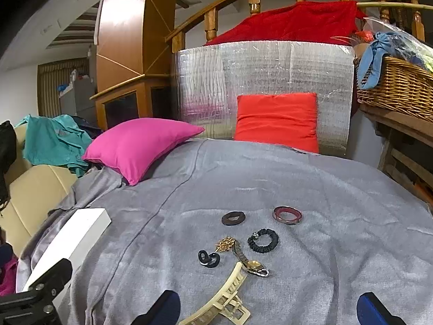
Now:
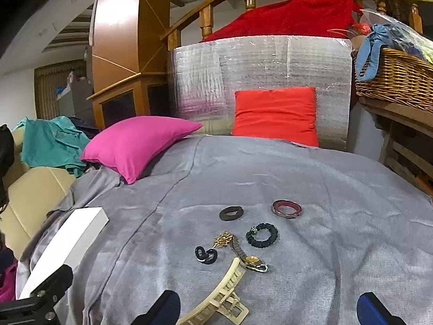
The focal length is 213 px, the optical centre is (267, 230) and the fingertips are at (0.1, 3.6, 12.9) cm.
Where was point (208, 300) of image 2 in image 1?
[211, 303]
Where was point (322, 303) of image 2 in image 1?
[321, 307]
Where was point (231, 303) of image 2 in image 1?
[233, 305]
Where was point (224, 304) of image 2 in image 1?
[227, 307]
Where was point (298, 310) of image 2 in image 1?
[298, 314]
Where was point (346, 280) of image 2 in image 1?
[343, 286]
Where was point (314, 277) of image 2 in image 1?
[313, 282]
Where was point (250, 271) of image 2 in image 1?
[252, 275]
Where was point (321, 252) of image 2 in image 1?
[319, 258]
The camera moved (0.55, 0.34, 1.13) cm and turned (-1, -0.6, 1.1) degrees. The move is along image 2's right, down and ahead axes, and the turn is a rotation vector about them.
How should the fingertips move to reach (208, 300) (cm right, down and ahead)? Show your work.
Same point in image 1: (211, 303)
Lens distortion: small
Corrected for the turn = (211, 303) rotated by (1, 0.6, -1.1) degrees = (215, 300)
Disparity in x = 215 - 208 = 7 px, too small to triangulate
Estimated depth ≈ 25.0 cm
Right of the camera ≈ -7.4 cm
Down from the camera ≈ 8.8 cm
From the fingertips = (right, down, depth) - fingertips = (-7.4, 8.8, 25.0) - (0.1, 3.6, 12.9) = (-7.5, 5.2, 12.1) cm
Between the fingers? no
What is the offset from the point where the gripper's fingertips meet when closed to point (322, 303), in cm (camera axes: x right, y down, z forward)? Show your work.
Same point in image 1: (321, 307)
Lens distortion: small
Corrected for the turn = (321, 307) rotated by (1, 0.6, -1.1) degrees = (324, 302)
Disparity in x = 324 - 322 = 2 px, too small to triangulate
Estimated depth ≈ 25.6 cm
Right of the camera ≈ 7.2 cm
Down from the camera ≈ 9.4 cm
From the fingertips = (right, down, depth) - fingertips = (7.2, 9.4, 25.6) - (0.1, 3.6, 12.9) = (7.1, 5.8, 12.7) cm
Between the fingers? no
